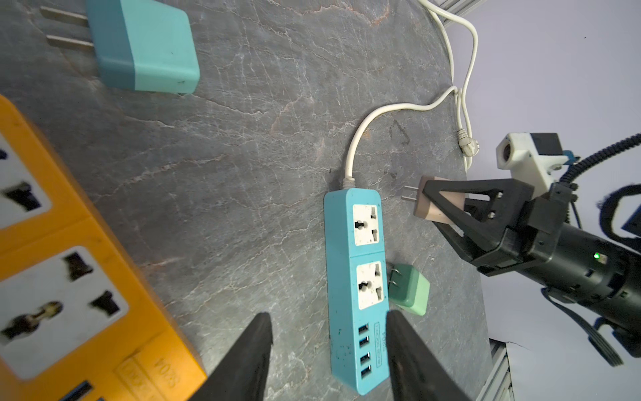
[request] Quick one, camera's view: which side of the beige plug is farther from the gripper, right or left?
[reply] Right
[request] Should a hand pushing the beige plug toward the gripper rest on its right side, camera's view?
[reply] Yes
